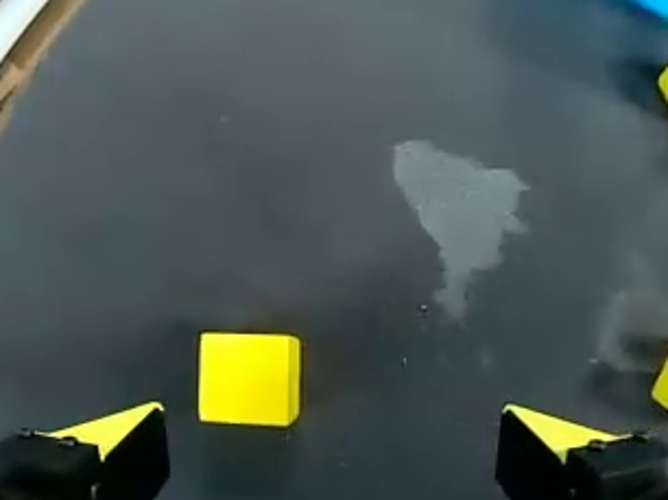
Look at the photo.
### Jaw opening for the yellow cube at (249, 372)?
roughly 3.3 centimeters

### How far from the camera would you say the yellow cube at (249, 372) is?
roughly 14.6 centimeters

